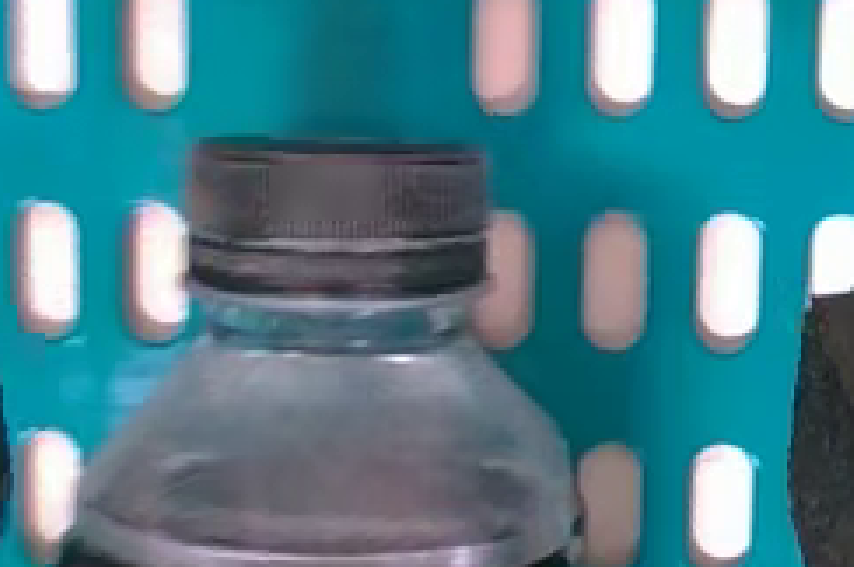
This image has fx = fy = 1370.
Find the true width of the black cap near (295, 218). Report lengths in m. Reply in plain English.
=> The true width of the black cap near (295, 218) is 0.018 m.
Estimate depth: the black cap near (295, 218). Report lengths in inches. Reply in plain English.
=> Seen from the camera, the black cap near (295, 218) lies at a depth of 6.4 in.
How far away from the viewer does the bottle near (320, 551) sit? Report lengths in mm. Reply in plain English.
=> Looking through the camera, the bottle near (320, 551) is about 156 mm away.
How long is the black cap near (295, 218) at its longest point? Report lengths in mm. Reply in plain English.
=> The estimated length of the black cap near (295, 218) is 38 mm.
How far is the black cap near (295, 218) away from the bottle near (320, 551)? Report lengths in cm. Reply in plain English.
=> Going straight from the black cap near (295, 218) to the bottle near (320, 551) covers 3.9 cm.
